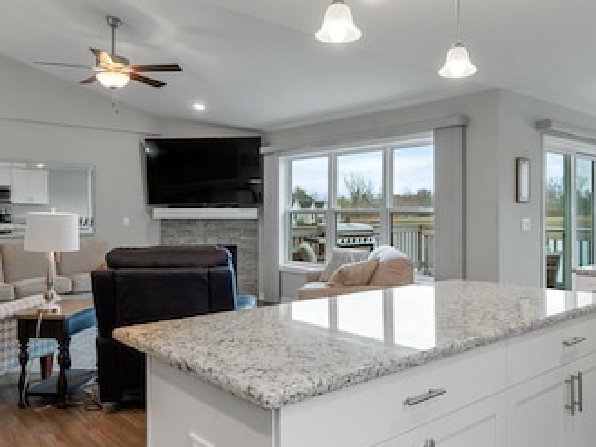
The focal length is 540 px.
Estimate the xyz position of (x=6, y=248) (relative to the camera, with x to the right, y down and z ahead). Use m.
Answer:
(-3.36, 0.30, 6.35)

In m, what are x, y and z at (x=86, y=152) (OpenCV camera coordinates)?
(-2.76, -0.92, 7.17)

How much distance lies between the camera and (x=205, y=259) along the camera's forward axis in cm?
326

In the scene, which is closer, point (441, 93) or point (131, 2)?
point (131, 2)

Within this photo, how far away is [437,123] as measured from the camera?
526 centimetres

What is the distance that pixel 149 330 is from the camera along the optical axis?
1569 mm

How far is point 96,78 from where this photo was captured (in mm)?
4691

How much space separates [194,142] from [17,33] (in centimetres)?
246

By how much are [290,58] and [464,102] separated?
1.72 metres

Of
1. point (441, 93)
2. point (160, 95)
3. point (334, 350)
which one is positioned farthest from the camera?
point (160, 95)

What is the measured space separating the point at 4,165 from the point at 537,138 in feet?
19.7

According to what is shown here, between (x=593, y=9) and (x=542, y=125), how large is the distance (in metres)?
2.22

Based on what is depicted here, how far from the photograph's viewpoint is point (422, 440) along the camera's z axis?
135 centimetres

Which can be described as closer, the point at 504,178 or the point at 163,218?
the point at 504,178

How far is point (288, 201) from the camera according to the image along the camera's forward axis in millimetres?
7540

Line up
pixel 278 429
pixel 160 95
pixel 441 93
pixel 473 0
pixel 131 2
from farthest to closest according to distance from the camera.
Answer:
pixel 160 95 > pixel 441 93 > pixel 131 2 > pixel 473 0 > pixel 278 429

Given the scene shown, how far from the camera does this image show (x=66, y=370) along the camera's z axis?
137 inches

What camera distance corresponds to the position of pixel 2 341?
3526mm

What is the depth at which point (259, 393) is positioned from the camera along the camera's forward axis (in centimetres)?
105

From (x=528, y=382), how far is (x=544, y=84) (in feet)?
12.4

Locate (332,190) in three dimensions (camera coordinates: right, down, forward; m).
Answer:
(0.46, -0.42, 6.98)

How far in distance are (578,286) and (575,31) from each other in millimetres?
1630

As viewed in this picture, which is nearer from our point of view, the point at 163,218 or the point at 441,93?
the point at 441,93
